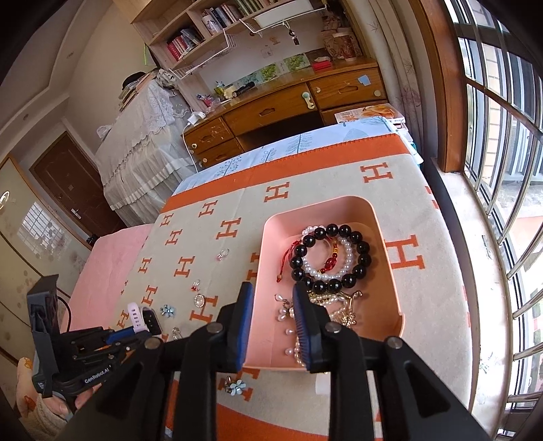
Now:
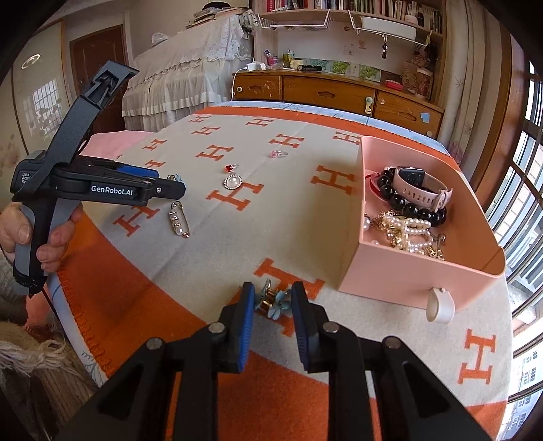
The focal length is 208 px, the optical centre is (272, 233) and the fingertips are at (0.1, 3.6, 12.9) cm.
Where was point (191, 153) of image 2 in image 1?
[170, 272]
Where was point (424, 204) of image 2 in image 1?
[327, 279]
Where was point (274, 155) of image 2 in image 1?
[220, 257]
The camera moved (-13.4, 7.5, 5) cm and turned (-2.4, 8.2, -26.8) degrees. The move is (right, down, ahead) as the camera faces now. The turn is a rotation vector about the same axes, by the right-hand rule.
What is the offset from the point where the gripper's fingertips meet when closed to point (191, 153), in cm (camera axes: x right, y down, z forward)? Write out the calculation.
Match in image 1: (170, 272)
Lens distortion: too large to triangulate
Depth ≈ 28.4 cm
Right of the camera ≈ -12.4 cm
Down from the camera ≈ -12.4 cm
Offset = (right, down, depth) - fingertips = (-12.4, -12.4, 28.4) - (0.1, 3.6, 12.9) = (-12.5, -16.0, 15.5) cm
Between the fingers? no
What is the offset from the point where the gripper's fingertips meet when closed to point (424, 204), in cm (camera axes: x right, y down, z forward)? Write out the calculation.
Match in image 1: (327, 279)
Lens distortion: too large to triangulate
Depth ≈ 15.0 cm
Right of the camera ≈ 13.7 cm
Down from the camera ≈ -2.6 cm
Offset = (right, down, depth) - fingertips = (13.7, -2.6, 15.0) - (0.1, 3.6, 12.9) = (13.6, -6.2, 2.1) cm
Between the fingers? no
